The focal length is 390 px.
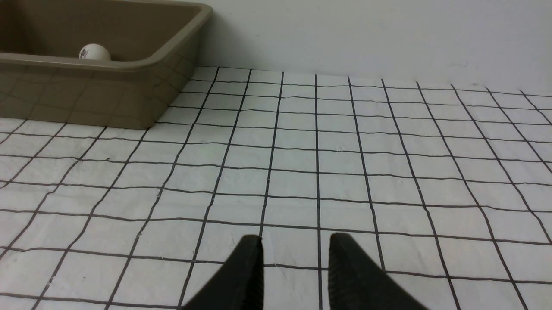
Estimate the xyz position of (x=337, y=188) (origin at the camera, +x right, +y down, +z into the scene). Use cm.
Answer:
(5.0, 2.5, 37.3)

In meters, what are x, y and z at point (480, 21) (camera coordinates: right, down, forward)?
(0.255, -0.184, 0.513)

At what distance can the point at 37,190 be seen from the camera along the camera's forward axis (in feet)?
1.178

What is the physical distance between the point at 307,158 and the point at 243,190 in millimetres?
82

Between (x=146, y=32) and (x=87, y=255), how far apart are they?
36.1cm

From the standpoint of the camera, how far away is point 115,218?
332mm

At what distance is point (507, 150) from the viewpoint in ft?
1.425

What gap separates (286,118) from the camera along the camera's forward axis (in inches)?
18.83

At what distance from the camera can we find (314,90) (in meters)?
0.543

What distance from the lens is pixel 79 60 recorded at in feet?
1.230

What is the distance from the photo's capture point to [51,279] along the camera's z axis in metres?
0.283

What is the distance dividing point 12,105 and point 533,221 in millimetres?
544

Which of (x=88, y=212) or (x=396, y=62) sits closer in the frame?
(x=88, y=212)

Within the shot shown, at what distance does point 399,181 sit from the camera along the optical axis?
0.384m

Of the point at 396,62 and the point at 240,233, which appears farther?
the point at 396,62

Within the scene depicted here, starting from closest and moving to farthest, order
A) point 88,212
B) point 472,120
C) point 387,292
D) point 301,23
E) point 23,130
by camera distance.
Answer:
point 387,292
point 88,212
point 23,130
point 472,120
point 301,23

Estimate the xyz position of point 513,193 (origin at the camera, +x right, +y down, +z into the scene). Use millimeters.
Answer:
(218, 30, 374)

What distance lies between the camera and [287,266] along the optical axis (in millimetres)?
297

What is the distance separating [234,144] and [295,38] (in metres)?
0.214

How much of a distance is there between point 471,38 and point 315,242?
1.267 ft

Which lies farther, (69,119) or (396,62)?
(396,62)

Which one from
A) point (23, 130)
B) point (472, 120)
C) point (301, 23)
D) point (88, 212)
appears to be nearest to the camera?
point (88, 212)

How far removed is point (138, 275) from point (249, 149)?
17.9 centimetres
